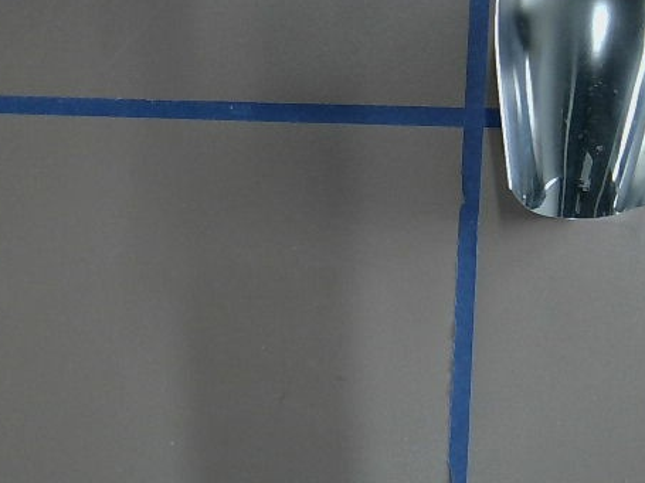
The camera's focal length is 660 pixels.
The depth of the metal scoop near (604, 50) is 29.1 centimeters.
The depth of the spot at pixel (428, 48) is 33.2 centimeters.
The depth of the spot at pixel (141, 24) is 35.0 centimeters.
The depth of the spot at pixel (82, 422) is 36.8 centimeters.
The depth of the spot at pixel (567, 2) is 28.9 centimeters.
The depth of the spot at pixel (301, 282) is 34.8 centimeters.
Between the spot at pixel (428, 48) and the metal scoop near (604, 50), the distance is 8.5 centimeters.
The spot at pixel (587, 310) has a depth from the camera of 33.1 centimeters.
